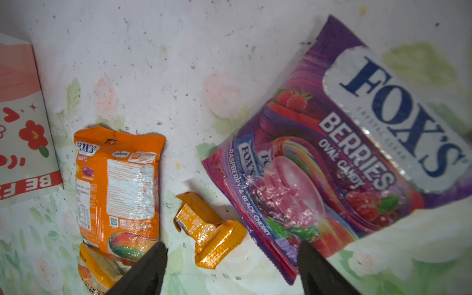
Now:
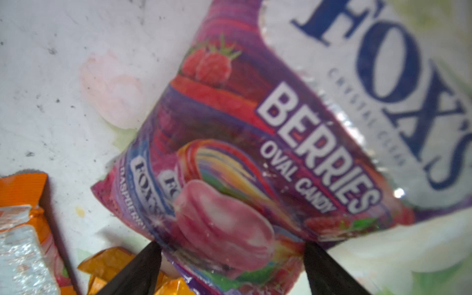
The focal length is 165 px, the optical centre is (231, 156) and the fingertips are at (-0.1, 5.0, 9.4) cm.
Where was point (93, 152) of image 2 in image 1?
[198, 128]
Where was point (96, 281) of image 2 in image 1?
[183, 208]
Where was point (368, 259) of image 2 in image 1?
[377, 241]
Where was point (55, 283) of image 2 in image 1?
[153, 207]
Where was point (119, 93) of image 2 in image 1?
[225, 96]
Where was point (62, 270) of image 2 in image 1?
[157, 201]
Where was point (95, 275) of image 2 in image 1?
[185, 203]
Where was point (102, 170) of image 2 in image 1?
[200, 141]
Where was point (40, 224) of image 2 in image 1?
[156, 167]
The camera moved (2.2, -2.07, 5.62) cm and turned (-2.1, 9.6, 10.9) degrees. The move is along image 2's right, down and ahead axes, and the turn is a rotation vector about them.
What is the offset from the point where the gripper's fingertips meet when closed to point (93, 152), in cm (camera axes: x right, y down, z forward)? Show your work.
Match in image 1: (198, 128)
Lens distortion: small
With the camera's turn undone = (198, 128) rotated by (2.1, -9.6, -10.9) degrees = (162, 130)
Parallax in x = 162 − 93 = 69 px
Pixels from centre = 162 − 231 = -69 px
Depth = (focal length × move right − pixels from centre × move ahead) ÷ parallax = (165 × 2.2 − (-69) × 5.62) ÷ 69 = (363 − (-387.78)) ÷ 69 = 750.78 ÷ 69 = 10.9 cm
Right of the camera = (x − centre x) × depth ÷ focal length = (93 − 231) × 10.9 ÷ 165 = -9.1 cm
Down from the camera = (y − centre y) × depth ÷ focal length = (152 − 156) × 10.9 ÷ 165 = -0.3 cm
Offset = (right, down, depth) − fingertips = (-9.1, -0.3, 10.9) − (-0.1, 5.0, 9.4) = (-9.0, -5.3, 1.5) cm
Between the fingers? no
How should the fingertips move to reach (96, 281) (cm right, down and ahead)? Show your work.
Match in image 1: (183, 208)
Lens distortion: small
With the camera's turn undone = (183, 208) rotated by (2.1, -9.6, -10.9) degrees = (163, 216)
Parallax in x = 163 − 96 = 67 px
Pixels from centre = 163 − 231 = -68 px
Depth = (focal length × move right − pixels from centre × move ahead) ÷ parallax = (165 × 2.2 − (-68) × 5.62) ÷ 67 = (363 − (-382.16)) ÷ 67 = 745.16 ÷ 67 = 11.1 cm
Right of the camera ≈ -9.1 cm
Down from the camera ≈ 7.8 cm
Offset = (right, down, depth) − fingertips = (-9.1, 7.8, 11.1) − (-0.1, 5.0, 9.4) = (-9.0, 2.8, 1.7) cm
Between the fingers? no
